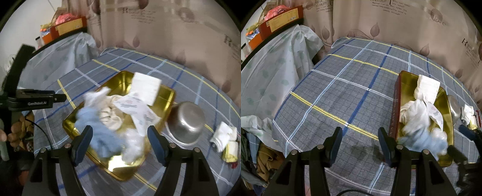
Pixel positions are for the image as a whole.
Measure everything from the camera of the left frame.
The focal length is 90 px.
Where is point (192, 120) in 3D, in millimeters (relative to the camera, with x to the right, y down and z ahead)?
(166, 41, 161)

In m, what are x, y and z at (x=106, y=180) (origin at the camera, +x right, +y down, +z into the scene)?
(-0.026, 0.157, 0.134)

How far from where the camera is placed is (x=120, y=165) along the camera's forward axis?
153mm

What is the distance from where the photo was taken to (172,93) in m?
0.21

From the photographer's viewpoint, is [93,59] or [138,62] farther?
[93,59]

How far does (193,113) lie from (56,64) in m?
0.94

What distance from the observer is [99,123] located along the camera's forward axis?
0.547ft

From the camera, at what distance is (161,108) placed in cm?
23.3

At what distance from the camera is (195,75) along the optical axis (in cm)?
30.9

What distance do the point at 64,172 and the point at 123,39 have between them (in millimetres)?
684

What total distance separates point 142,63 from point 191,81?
23.2 cm

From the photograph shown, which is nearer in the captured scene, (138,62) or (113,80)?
(113,80)

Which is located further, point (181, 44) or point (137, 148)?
point (181, 44)

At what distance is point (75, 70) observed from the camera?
0.41 m

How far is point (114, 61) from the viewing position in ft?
1.40

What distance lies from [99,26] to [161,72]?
484mm

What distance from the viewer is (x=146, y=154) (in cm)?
12.6

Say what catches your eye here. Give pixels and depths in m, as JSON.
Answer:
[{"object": "light blue towel", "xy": [99, 135], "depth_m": 0.150}, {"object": "upturned steel bowl", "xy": [188, 122], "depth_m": 0.161}, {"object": "printed tissue pack", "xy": [135, 108], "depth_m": 0.194}, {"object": "gold tin tray", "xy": [168, 96], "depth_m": 0.229}]
